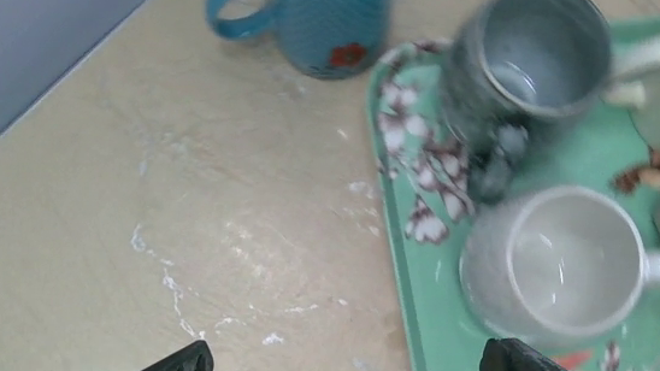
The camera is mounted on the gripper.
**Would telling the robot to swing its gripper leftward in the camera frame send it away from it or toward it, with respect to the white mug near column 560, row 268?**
away from it

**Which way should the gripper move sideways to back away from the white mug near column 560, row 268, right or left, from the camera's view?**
left

